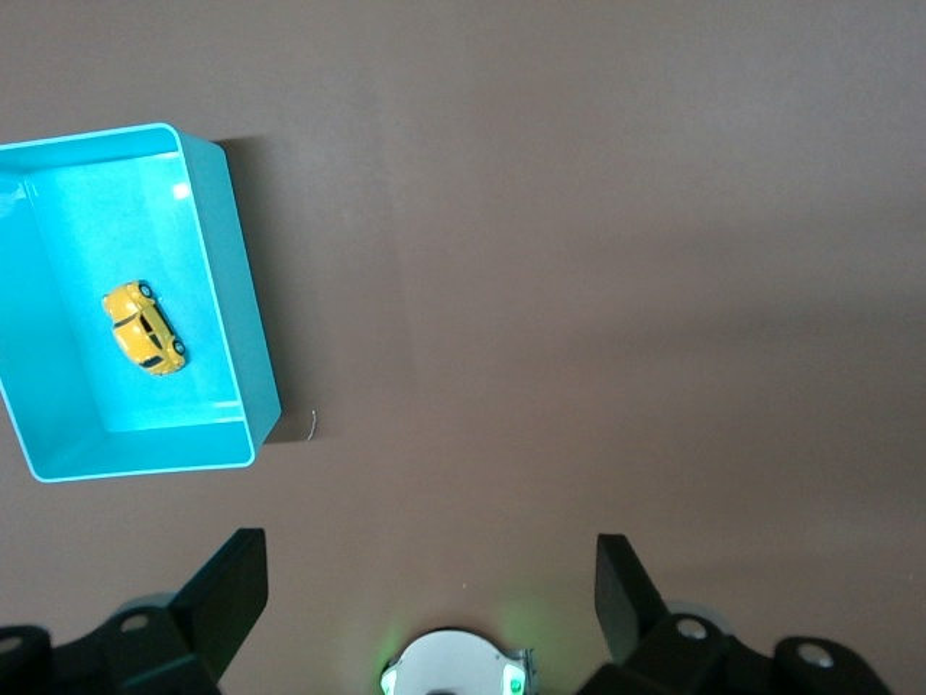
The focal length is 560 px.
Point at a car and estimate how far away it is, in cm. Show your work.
Location: (145, 329)
Edges: (118, 288), (167, 373)
Size in pixels = √((167 − 118)² + (373 − 288)²) = 98 px
True size ≈ 10.3 cm
Distance = focal length × true size ÷ size in pixels = 560 × 10.3 ÷ 98 = 58.9 cm
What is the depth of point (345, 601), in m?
0.714
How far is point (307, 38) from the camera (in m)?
0.535
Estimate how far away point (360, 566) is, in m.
0.698
